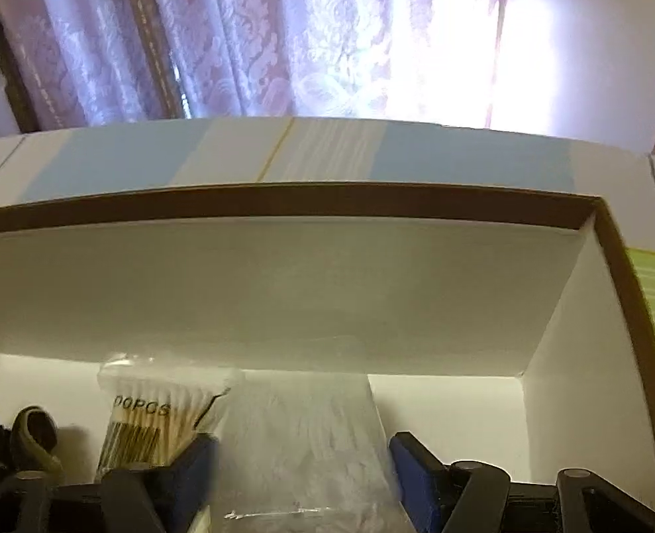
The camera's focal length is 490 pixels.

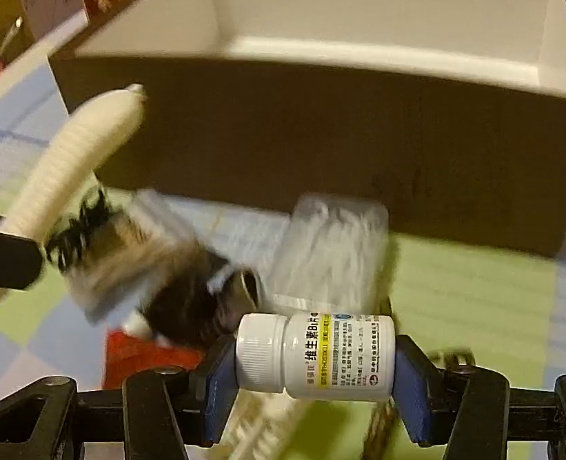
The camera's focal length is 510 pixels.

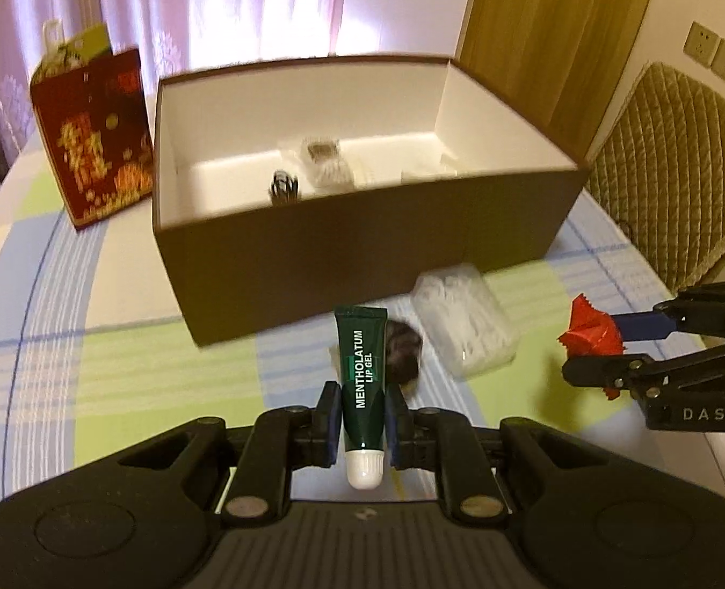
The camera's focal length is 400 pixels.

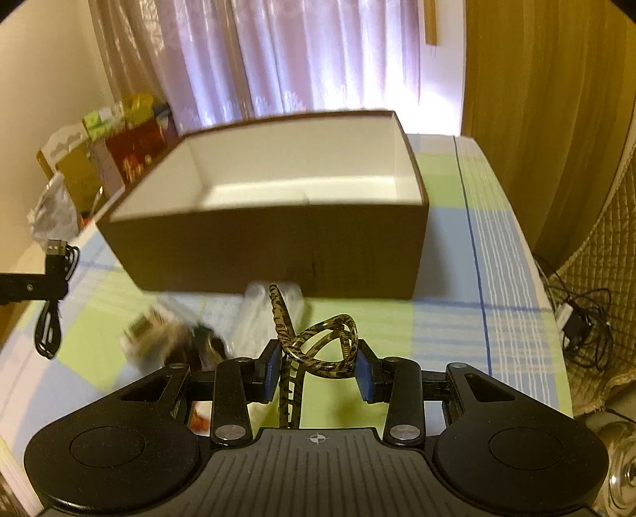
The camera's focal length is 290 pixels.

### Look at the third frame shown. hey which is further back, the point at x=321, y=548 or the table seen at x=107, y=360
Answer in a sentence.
It's the table seen at x=107, y=360.

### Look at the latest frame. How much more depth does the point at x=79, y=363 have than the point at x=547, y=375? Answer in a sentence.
The point at x=79, y=363 is farther by 7.0 cm.

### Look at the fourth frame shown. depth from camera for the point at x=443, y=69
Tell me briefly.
Maybe 62.7 cm.

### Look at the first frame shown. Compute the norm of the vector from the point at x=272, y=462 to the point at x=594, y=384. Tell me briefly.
approx 10.5 cm

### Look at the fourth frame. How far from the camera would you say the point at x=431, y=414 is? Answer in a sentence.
I'd say 18.9 cm.

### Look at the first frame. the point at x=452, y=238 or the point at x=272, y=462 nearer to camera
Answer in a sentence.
The point at x=272, y=462 is closest.

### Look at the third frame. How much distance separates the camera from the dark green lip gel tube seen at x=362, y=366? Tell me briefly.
Close to 14.6 cm.

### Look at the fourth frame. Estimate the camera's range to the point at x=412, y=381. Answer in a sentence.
It's 8.0 cm away.

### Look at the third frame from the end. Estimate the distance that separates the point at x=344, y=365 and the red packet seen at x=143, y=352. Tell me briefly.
~14.3 cm

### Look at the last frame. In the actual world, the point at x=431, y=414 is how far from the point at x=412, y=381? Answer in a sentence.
I'd say 14.1 cm.

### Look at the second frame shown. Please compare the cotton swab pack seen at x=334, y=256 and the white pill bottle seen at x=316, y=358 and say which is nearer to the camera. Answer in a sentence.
The closer one is the white pill bottle.

